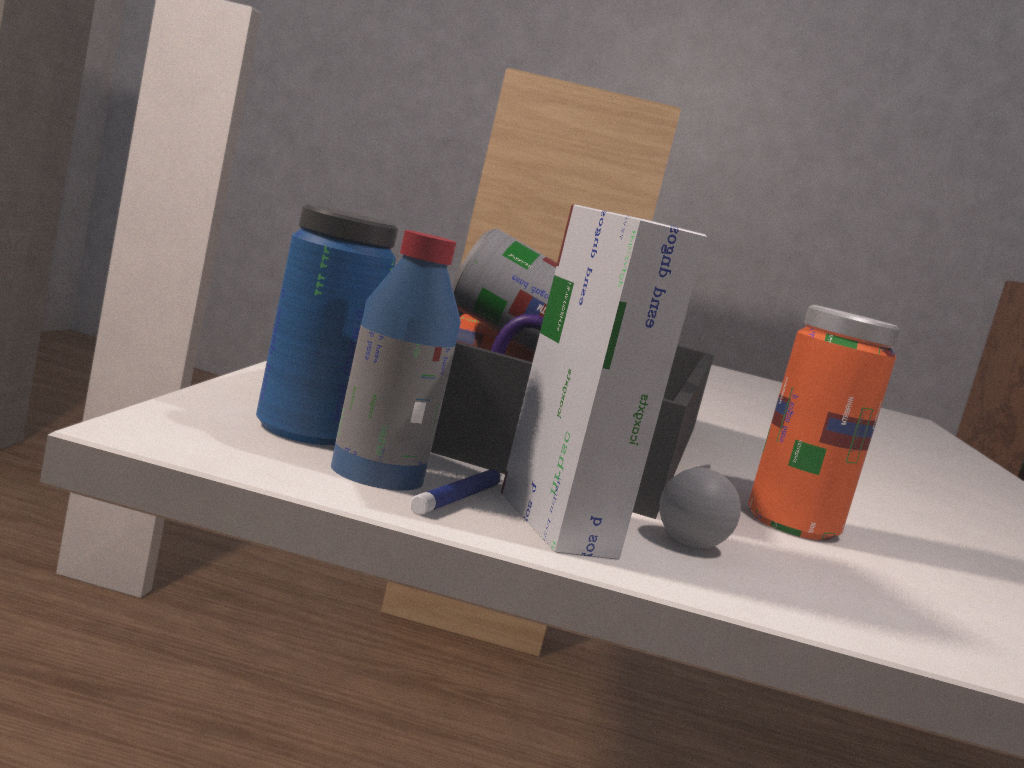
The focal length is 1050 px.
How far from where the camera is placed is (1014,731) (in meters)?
0.509

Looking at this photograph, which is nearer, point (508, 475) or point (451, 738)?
point (508, 475)

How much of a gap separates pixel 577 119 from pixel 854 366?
140.1cm

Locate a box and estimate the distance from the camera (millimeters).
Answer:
(599,378), 538 millimeters

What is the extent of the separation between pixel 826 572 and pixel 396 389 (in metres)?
0.286

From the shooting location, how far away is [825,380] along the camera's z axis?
2.272 ft

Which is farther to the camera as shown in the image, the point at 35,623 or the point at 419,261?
the point at 35,623

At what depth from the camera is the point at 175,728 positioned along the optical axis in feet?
5.233

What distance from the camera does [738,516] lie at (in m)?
0.613

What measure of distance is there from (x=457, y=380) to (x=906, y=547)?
0.348 meters

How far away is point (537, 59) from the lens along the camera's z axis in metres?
3.512

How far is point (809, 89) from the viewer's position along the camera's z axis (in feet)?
10.780

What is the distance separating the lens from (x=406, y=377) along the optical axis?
0.582m

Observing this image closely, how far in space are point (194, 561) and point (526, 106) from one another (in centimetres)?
116.3

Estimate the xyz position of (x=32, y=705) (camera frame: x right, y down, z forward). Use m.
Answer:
(-0.714, 0.479, 1.564)

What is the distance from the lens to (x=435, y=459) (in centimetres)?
68.4

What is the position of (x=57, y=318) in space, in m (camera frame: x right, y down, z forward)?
(-1.746, -0.252, 4.038)

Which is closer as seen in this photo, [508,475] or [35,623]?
[508,475]
